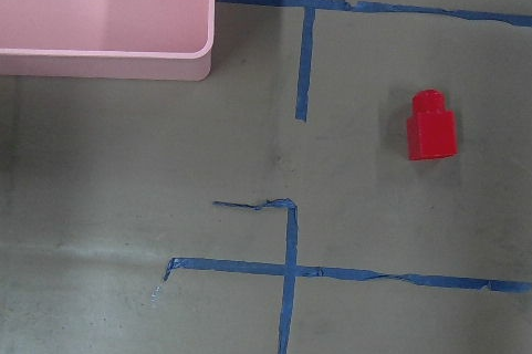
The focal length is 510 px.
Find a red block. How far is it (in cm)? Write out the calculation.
Pixel: (430, 125)
Opposite edges: (428, 90), (433, 158)
Apparent size = √((433 − 428)² + (158 − 90)²) = 68 px
True size ≈ 5.9 cm
Depth = focal length × true size / apparent size = 510 × 5.9 / 68 = 44.2 cm
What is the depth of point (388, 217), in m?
0.462
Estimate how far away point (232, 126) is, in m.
0.459
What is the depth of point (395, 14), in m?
0.459
